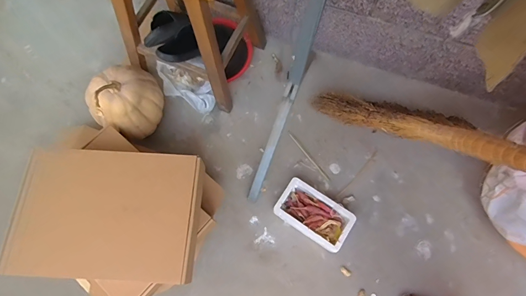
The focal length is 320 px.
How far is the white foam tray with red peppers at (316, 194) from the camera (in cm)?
87.9
